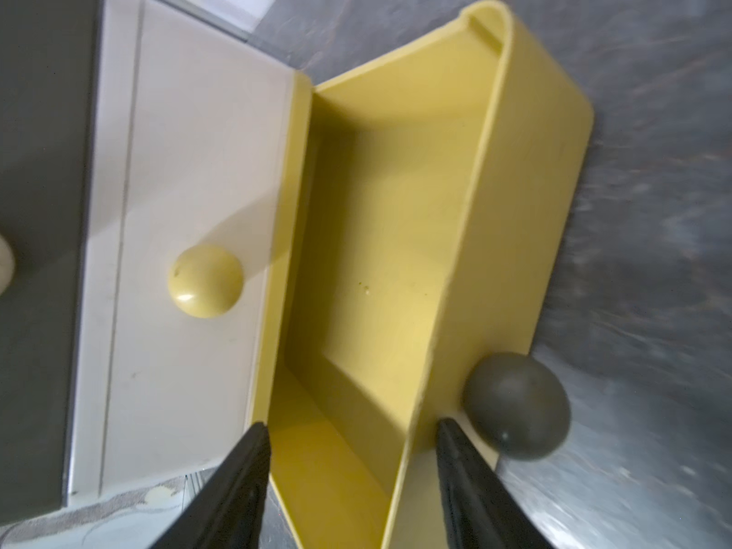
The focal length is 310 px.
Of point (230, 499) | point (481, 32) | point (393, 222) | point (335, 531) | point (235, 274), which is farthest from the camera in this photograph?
point (393, 222)

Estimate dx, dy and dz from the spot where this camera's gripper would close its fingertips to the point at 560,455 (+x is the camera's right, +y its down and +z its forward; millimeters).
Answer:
(75, 12, 21)

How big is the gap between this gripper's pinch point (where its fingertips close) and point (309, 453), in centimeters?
10.9

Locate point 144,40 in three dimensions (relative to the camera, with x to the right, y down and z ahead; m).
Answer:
(-0.071, -0.070, 0.092)

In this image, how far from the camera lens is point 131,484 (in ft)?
0.397

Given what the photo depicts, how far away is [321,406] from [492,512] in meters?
0.181

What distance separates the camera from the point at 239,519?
0.077 metres

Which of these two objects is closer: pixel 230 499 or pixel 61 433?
pixel 230 499

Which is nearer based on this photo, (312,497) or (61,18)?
(61,18)

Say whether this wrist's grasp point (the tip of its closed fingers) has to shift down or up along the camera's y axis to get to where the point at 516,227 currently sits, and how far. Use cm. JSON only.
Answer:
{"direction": "up", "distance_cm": 6.2}

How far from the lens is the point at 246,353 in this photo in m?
0.139

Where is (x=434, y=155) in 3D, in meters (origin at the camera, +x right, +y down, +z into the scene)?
(0.036, -0.059, 0.165)

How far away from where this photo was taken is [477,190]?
0.285 ft

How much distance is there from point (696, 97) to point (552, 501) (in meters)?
0.131

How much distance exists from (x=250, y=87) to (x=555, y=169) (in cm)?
11.3

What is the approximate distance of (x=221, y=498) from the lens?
0.066 metres

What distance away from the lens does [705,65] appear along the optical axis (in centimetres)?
9.4

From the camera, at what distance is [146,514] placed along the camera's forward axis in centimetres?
58.7

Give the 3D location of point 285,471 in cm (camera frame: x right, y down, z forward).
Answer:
(-4.5, 10.1, 16.9)

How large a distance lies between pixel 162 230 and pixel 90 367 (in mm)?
51

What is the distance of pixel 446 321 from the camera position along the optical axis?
9.3 centimetres

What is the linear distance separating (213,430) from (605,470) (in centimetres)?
15.1

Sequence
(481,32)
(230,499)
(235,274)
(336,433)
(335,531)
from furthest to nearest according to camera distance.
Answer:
(336,433) → (335,531) → (235,274) → (481,32) → (230,499)

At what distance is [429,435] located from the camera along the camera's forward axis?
10.0 cm

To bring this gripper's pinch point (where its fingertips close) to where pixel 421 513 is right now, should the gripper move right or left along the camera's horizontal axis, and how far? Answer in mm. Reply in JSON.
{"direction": "right", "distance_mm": 24}

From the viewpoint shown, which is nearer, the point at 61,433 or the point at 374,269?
the point at 61,433

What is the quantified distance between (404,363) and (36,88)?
0.177 m
